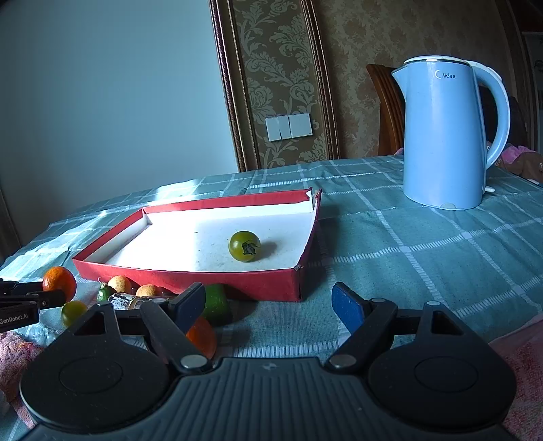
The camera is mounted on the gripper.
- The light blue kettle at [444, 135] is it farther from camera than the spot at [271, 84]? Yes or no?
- no
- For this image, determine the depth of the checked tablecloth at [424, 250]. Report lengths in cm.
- 23.9 centimeters
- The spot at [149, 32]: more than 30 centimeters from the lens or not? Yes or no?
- yes
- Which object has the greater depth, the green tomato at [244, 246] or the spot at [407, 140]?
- the spot at [407, 140]
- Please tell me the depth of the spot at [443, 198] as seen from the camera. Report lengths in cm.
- 31.0 centimeters
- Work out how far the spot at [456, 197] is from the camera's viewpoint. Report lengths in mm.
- 299 millimeters
